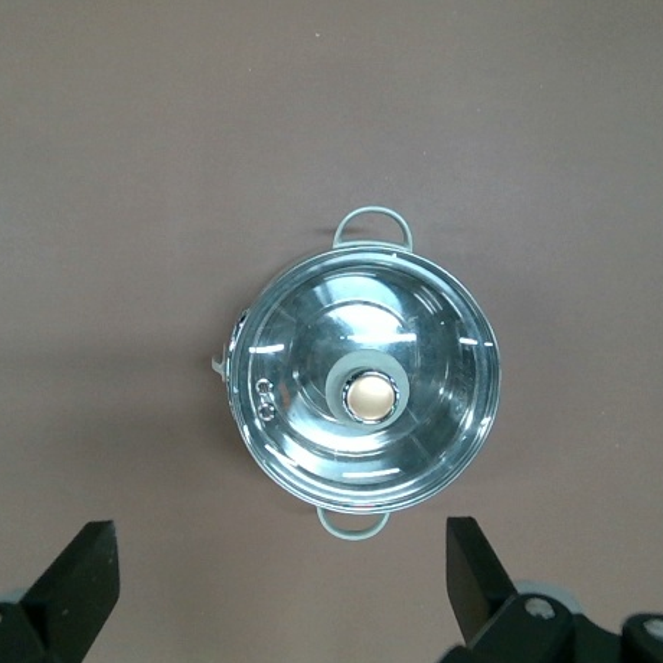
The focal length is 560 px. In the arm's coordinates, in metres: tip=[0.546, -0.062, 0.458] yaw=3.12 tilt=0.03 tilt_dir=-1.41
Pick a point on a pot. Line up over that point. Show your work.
Pot: at (363, 395)
Spot straight below the gripper: (307, 348)
Error right in the picture: about 0.047 m
Error up in the picture: about -0.020 m
Picture right, in the arm's axes = (cos(yaw), sin(yaw)) = (cos(3.12), sin(3.12)) = (-1.000, 0.022)
Picture up, in the arm's axes = (-sin(yaw), cos(yaw)) = (-0.022, -1.000)
Move = error right * picture right + error up * picture up = 0.047 * (-1.000, 0.022) + (-0.020) * (-0.022, -1.000) = (-0.047, 0.021) m
Target = tip + move = (0.546, -0.062) + (-0.047, 0.021) = (0.499, -0.041) m
Distance to move = sqrt((-0.047)^2 + 0.021^2) = 0.051 m
Already lined up (within 0.02 m)? 0.051 >= 0.02, so no
